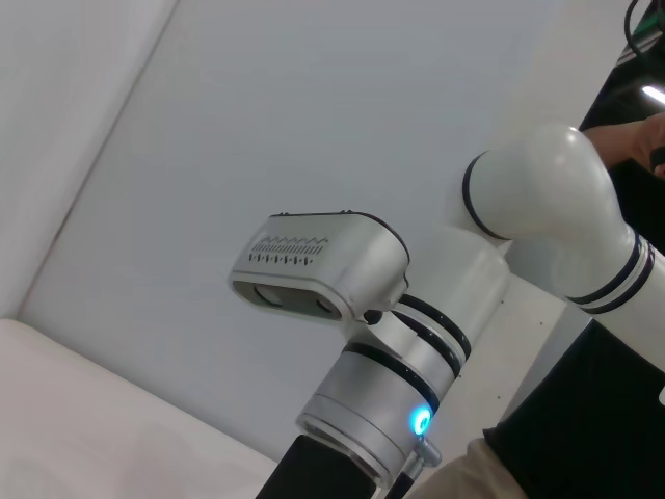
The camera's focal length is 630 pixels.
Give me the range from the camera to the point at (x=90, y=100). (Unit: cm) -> 65.2
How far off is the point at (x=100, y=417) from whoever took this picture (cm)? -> 62.8
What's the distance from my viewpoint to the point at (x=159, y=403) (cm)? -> 72.8
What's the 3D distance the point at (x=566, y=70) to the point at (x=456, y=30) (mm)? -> 131
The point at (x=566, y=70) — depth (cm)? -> 71.3
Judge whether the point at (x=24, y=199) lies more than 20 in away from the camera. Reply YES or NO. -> YES
